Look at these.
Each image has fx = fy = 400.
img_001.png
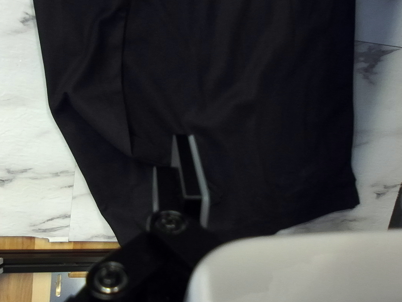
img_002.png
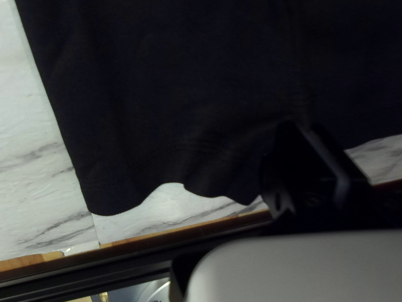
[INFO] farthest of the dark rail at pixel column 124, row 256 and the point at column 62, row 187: The dark rail at pixel column 124, row 256
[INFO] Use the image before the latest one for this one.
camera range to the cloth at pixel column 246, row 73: 49 centimetres
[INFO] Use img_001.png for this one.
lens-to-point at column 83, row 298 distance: 9 centimetres
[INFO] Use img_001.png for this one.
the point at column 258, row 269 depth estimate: 8 centimetres
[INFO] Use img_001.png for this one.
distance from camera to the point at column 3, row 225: 43 centimetres
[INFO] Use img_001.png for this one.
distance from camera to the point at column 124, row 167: 46 centimetres
